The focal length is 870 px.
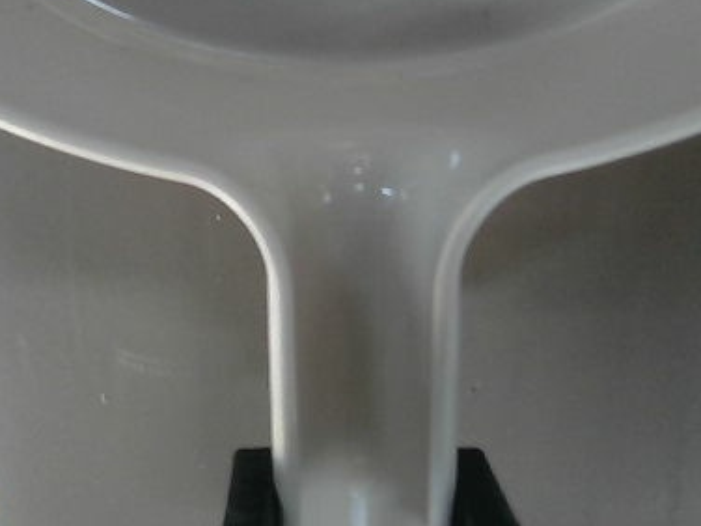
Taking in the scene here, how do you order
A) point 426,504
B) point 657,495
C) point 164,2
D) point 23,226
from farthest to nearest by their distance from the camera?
point 657,495
point 23,226
point 164,2
point 426,504

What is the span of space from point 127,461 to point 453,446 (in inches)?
4.37

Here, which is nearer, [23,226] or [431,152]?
[431,152]

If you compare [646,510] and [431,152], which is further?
[646,510]

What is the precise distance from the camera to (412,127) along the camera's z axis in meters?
0.15

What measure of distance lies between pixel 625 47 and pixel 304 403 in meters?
0.09

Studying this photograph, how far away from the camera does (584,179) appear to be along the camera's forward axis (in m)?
0.20

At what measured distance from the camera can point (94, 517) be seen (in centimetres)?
23.1

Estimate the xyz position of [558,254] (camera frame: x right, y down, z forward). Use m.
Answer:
(0.048, -0.002, 0.206)

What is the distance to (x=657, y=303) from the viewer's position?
0.688 feet

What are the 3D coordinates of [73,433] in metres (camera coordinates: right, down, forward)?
(-0.072, 0.045, 0.223)

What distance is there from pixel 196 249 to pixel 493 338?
0.07 m

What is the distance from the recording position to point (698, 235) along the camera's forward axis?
20.4cm

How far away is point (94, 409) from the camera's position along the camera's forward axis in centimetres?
22.0

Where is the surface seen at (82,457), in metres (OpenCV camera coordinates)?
(-0.071, 0.051, 0.225)

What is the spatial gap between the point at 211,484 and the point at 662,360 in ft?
0.39

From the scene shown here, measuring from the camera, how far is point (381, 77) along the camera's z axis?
18.1 centimetres

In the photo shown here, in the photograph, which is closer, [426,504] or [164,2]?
[426,504]

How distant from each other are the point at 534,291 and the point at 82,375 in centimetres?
11.4

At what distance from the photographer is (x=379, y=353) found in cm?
15.0

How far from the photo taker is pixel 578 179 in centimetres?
20.1

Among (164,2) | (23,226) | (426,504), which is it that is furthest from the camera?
(23,226)

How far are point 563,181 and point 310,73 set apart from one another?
6.3 cm
